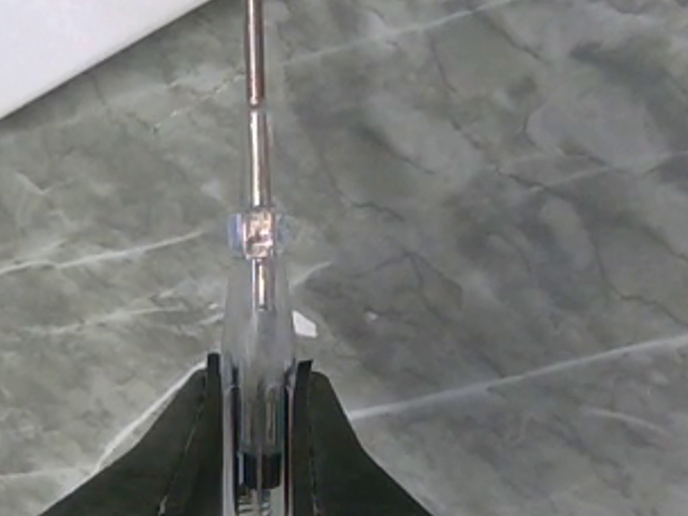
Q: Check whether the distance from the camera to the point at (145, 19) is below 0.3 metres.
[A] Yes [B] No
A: A
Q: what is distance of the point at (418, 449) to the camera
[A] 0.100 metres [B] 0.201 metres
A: B
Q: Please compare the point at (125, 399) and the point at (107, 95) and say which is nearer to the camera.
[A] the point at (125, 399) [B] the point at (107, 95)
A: B
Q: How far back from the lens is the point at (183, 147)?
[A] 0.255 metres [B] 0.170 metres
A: B
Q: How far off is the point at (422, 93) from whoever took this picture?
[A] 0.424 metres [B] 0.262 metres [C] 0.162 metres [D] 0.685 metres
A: C
